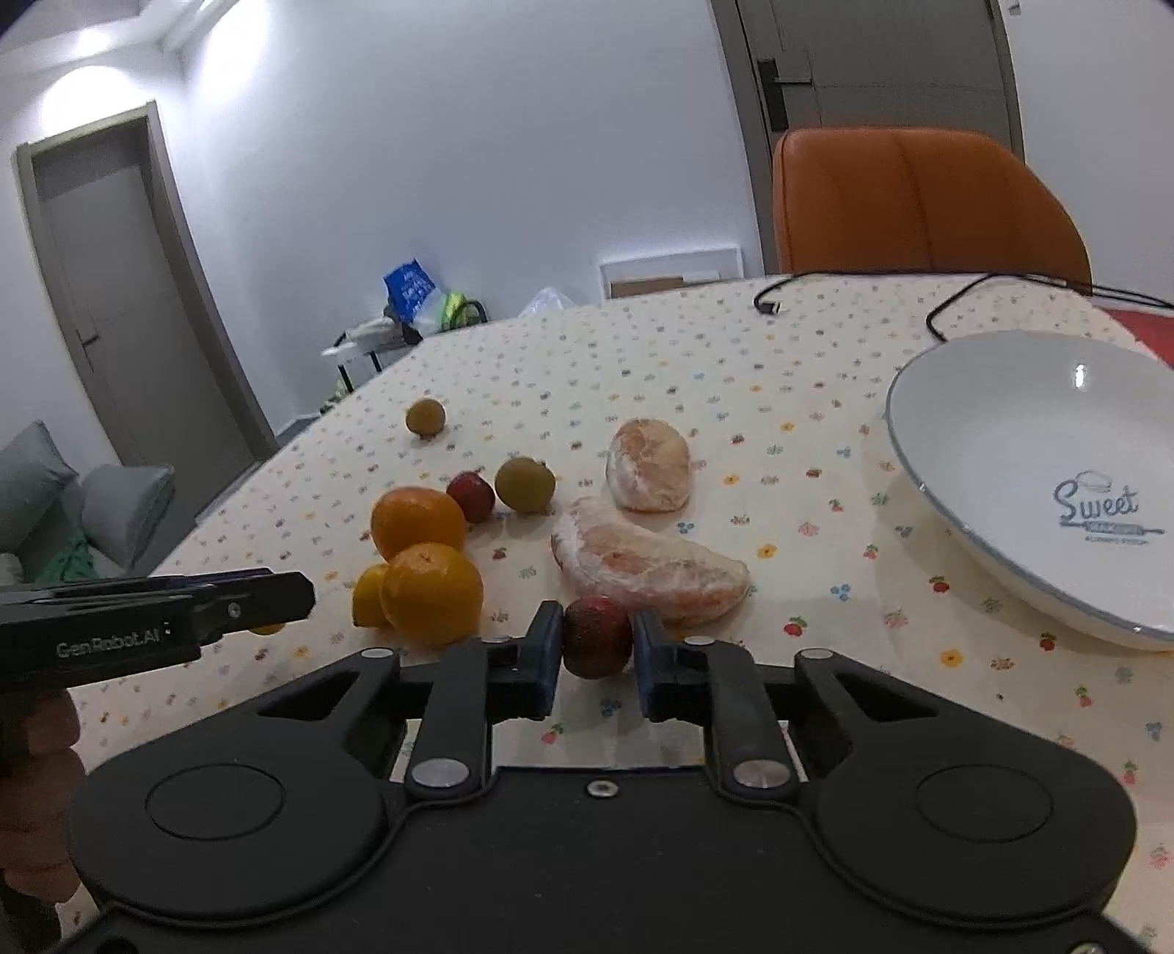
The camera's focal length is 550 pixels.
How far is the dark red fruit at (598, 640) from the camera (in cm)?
13.9
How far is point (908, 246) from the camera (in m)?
0.549
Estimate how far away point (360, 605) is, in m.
0.205
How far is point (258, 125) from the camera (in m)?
1.628
